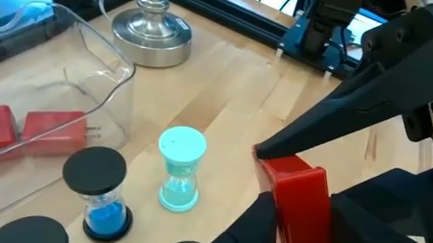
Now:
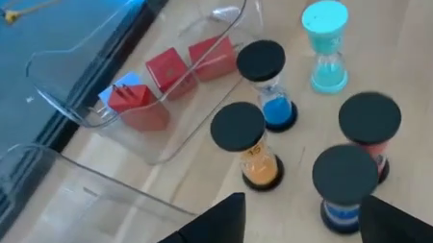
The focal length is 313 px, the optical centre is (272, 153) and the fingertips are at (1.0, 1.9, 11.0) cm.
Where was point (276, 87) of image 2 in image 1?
[109, 198]
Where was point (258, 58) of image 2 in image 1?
[89, 170]
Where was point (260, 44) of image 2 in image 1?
[97, 154]
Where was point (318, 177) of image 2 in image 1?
out of view
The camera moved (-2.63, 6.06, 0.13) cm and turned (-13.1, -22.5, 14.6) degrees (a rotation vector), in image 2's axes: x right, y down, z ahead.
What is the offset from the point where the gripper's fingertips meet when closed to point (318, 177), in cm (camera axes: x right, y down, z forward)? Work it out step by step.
Match in image 1: out of view, so can't triangulate
Estimated depth ≈ 22.4 cm
Right of the camera = (x − centre x) × depth ÷ focal length = (318 − 272) × 22.4 ÷ 313 = 3.3 cm
Down from the camera = (y − centre y) × depth ÷ focal length = (177 − 153) × 22.4 ÷ 313 = 1.7 cm
Offset = (right, down, depth) − fingertips = (3.3, 1.7, 22.4) − (1.0, 1.9, 11.0) = (2.3, -0.2, 11.4) cm
Between the fingers? no
